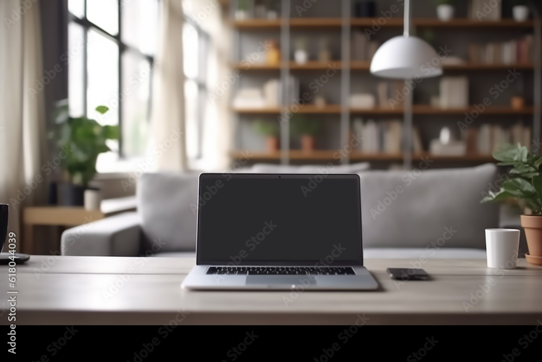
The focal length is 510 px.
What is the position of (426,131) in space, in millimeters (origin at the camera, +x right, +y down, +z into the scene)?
(1540, -488, 5059)

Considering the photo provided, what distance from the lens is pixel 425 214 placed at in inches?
92.9

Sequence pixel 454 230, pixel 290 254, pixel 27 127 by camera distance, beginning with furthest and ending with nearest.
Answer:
pixel 27 127
pixel 454 230
pixel 290 254

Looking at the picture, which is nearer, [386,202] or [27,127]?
[386,202]

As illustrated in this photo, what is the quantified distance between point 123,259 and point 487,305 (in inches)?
32.7

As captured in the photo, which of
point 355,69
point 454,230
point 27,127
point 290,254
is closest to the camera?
point 290,254

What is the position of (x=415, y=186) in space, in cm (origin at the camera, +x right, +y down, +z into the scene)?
(68, 3, 240)

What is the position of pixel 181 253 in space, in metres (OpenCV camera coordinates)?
(-0.41, 0.33, 2.36)

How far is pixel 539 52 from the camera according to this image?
4.74 m

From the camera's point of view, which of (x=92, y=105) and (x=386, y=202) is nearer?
(x=386, y=202)

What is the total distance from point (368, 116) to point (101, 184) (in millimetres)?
2693

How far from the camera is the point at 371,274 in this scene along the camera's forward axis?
1091mm

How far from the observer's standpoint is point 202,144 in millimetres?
5629

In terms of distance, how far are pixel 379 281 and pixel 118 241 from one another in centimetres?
140

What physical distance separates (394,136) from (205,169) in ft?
6.61

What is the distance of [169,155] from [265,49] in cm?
165

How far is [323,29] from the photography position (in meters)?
5.10

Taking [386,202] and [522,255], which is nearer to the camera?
[522,255]

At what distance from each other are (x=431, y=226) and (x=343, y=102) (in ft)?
9.40

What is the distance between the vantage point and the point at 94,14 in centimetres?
363

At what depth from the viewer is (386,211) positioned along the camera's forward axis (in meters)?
2.36

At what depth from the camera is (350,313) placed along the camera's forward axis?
789 mm

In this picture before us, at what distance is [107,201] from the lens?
3525 mm
